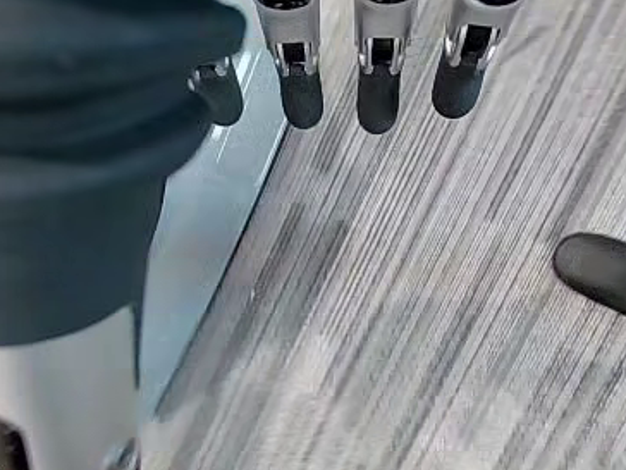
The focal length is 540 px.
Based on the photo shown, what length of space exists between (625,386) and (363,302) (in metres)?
0.288

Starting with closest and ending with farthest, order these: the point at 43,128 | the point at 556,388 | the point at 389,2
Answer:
1. the point at 43,128
2. the point at 389,2
3. the point at 556,388

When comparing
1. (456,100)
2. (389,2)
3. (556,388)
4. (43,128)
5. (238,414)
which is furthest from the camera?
(238,414)

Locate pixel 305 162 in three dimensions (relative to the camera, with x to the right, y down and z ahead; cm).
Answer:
(-0.9, -9.1, 69.0)

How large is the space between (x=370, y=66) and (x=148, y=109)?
0.110 m

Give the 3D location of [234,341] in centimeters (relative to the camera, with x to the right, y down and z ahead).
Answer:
(-10.2, 14.0, 71.0)

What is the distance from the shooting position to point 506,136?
1.968 feet

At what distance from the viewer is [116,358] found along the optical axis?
0.254ft

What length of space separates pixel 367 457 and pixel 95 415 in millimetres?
606

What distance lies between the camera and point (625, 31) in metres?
0.566

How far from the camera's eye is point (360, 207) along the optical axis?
65.5cm

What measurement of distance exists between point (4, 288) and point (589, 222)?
59.6 cm

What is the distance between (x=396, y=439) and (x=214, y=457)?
0.251 m

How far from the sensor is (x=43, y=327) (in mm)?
68

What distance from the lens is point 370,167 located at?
655 millimetres

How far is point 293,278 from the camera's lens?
0.683m

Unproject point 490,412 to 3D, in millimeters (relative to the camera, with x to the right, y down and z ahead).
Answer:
(195, 194, 579)

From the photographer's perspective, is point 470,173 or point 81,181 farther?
point 470,173

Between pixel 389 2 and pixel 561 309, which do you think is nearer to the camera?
pixel 389 2

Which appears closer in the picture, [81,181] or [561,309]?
[81,181]

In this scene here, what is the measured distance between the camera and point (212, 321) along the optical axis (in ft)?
2.361

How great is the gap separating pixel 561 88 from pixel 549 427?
0.363 metres

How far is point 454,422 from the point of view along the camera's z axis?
0.593 m
